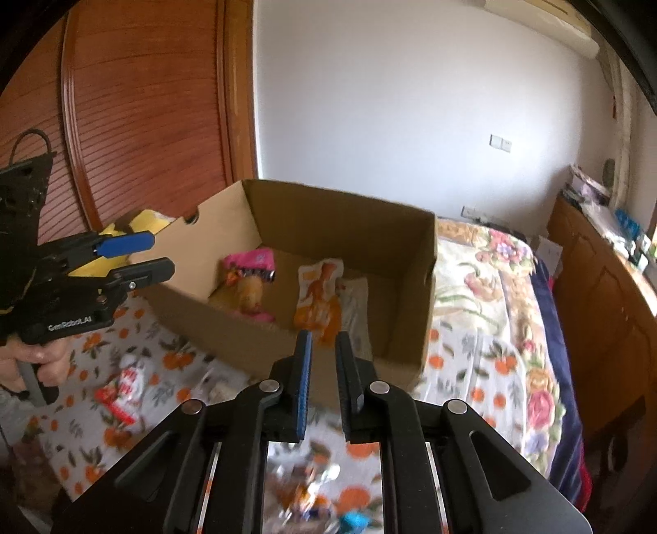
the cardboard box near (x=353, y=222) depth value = 0.351 m
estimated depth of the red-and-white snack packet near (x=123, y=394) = 0.202 m
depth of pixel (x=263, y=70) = 1.559 m
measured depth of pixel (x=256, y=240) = 0.433 m
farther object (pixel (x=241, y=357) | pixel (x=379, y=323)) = Pixel (x=379, y=323)
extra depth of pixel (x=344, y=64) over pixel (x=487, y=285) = 0.595 m
